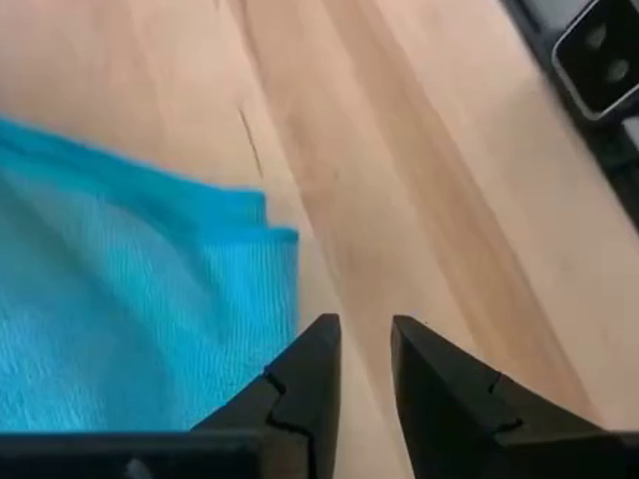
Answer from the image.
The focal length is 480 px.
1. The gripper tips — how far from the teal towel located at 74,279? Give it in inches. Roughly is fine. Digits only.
4
